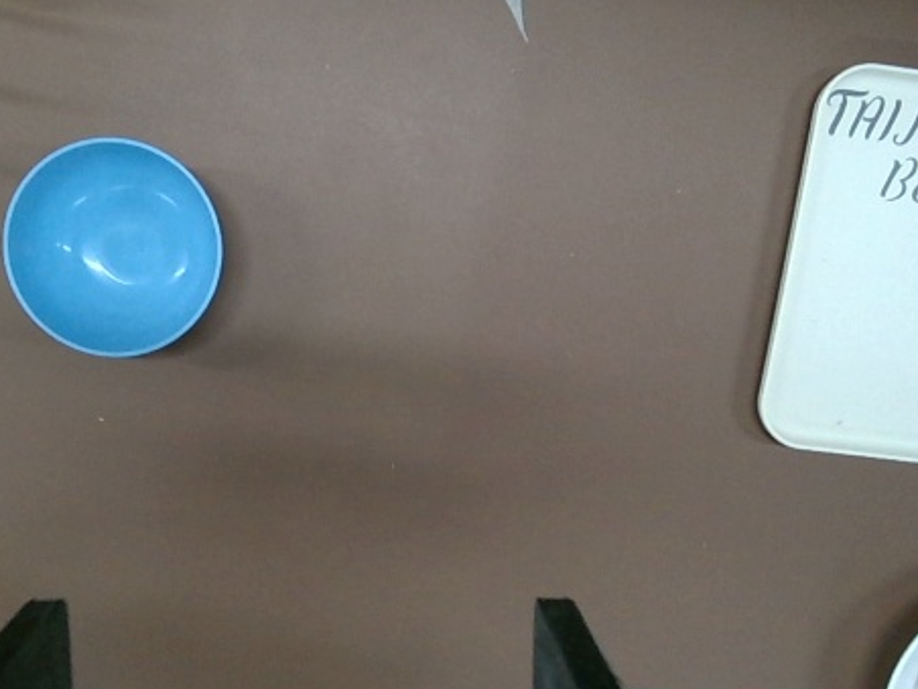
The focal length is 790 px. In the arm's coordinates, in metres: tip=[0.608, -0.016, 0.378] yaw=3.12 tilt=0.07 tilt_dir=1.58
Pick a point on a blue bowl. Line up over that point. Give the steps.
Blue bowl: pixel (112, 246)
Where the gripper would land: (338, 319)
Gap right in the picture ≈ -0.149 m
Gap up in the picture ≈ 0.054 m
Picture right, in the arm's axes = (cos(yaw), sin(yaw)) = (cos(3.12), sin(3.12)) = (-1.000, 0.022)
Picture up, in the arm's axes = (-sin(yaw), cos(yaw)) = (-0.022, -1.000)
Move = gap right × picture right + gap up × picture up = -0.149 × (-1.000, 0.022) + 0.054 × (-0.022, -1.000) = (0.148, -0.057) m
Target = tip + move = (0.608, -0.016) + (0.148, -0.057) = (0.756, -0.073) m
Length of the move = √(0.148² + (-0.057)²) = 0.159 m
Lined up before the move (within 0.02 m)? 0.159 ≥ 0.02, so no
